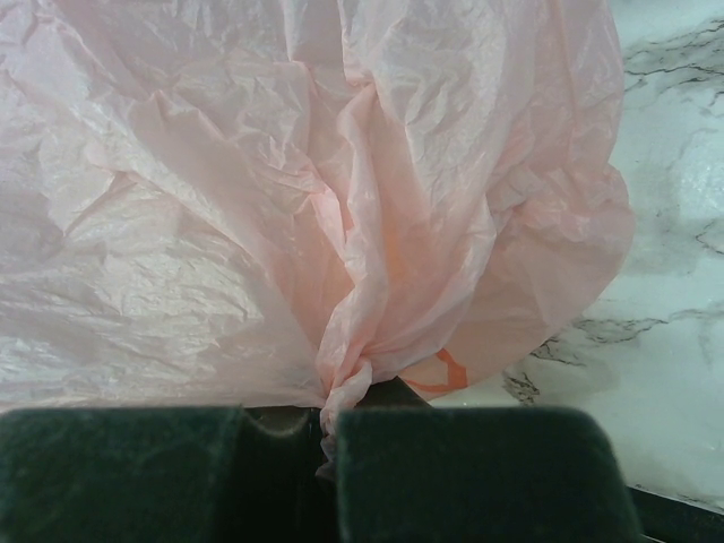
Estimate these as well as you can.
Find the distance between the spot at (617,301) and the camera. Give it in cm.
21.2 cm

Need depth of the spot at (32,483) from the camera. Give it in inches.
1.2 in

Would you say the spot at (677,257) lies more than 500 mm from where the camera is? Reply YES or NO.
NO

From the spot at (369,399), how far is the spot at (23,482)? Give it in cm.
6.0 cm

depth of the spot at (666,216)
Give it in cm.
20.0 cm

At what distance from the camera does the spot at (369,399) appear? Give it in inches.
3.3 in

